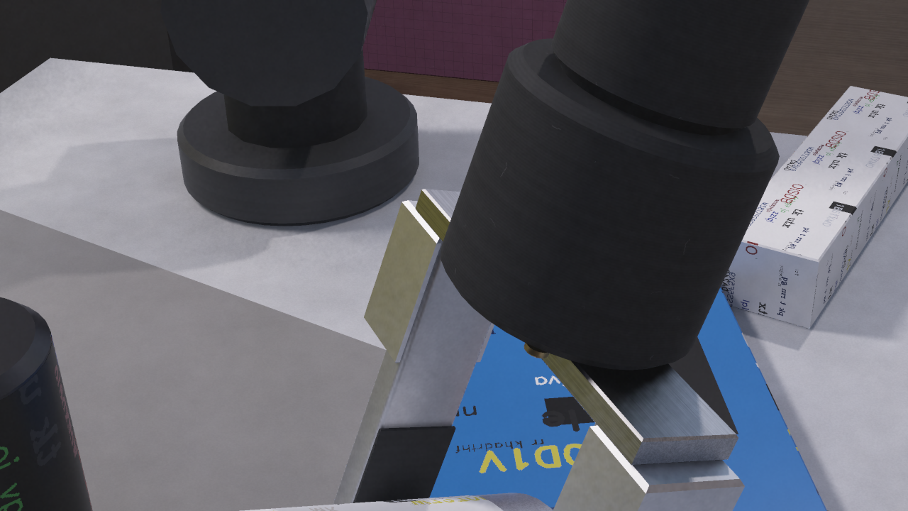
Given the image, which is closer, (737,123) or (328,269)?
(737,123)

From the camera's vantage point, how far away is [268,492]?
520 millimetres

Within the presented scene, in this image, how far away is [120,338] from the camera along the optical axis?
0.615 meters

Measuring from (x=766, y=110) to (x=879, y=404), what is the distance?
219.9 cm

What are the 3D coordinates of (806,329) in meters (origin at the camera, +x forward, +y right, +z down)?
(0.610, 0.166, 0.035)

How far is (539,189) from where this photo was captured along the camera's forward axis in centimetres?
23.2

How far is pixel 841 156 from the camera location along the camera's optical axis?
0.675 metres

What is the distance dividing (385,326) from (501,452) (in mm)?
221

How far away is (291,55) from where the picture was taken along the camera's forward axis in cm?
66.2

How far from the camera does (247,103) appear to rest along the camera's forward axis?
678mm

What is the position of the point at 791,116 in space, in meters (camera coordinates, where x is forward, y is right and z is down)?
(2.651, 0.691, -0.284)

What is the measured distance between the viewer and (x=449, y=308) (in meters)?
0.298

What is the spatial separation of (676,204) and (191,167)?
0.523 meters

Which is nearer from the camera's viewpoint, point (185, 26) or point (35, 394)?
point (35, 394)

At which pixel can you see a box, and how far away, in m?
(822, 209), 0.629 m

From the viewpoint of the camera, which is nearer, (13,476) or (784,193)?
(13,476)

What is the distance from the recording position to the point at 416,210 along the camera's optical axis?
0.297m
